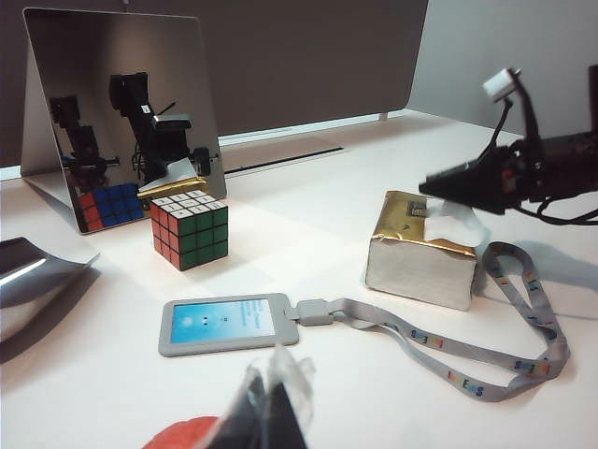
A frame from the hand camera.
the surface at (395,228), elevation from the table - 6 cm.
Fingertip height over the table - 16 cm.
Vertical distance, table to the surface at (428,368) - 0 cm.
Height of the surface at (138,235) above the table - 0 cm.
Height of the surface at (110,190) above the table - 4 cm.
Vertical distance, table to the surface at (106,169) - 6 cm.
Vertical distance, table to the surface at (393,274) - 2 cm.
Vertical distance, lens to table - 24 cm.
